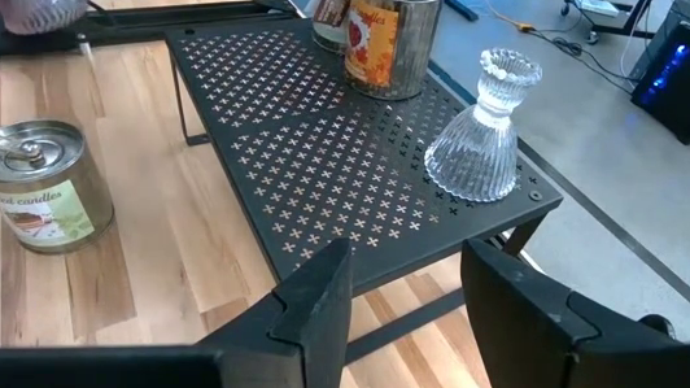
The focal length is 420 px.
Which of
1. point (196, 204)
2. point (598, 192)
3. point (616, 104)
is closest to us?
point (196, 204)

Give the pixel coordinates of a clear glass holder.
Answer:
(483, 130)

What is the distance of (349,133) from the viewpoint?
326 mm

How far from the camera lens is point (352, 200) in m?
0.277

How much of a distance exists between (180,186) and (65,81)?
0.809ft

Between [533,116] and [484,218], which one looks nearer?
[484,218]

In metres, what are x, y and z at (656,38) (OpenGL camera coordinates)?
(1.816, 0.906, -2.281)

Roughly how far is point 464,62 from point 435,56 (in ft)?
0.602

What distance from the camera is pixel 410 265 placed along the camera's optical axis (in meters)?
0.250

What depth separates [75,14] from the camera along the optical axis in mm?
589

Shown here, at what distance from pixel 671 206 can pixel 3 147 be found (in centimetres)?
222.3

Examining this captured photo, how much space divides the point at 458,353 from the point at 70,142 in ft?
1.201

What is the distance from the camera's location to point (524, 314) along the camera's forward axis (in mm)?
70

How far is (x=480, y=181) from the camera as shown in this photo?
283 millimetres

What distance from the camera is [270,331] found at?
0.062 metres

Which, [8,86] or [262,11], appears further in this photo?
[262,11]

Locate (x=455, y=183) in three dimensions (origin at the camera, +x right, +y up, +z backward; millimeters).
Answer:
(78, 7, -289)

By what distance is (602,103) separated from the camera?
232.0cm
